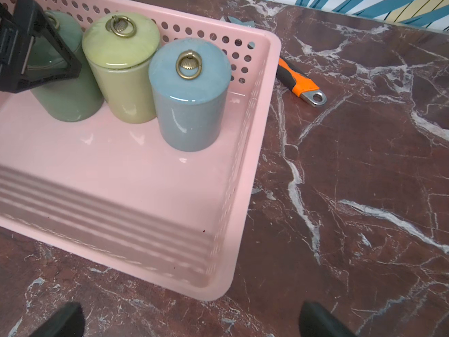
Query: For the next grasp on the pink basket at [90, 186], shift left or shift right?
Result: Left
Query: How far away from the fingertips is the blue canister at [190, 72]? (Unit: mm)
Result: 182 millimeters
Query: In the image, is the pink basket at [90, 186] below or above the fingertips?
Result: Above
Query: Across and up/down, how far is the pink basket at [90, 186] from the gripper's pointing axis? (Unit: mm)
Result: Left 118 millimeters and down 35 millimeters
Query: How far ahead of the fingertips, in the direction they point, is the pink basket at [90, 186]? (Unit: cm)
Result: 17.4 centimeters
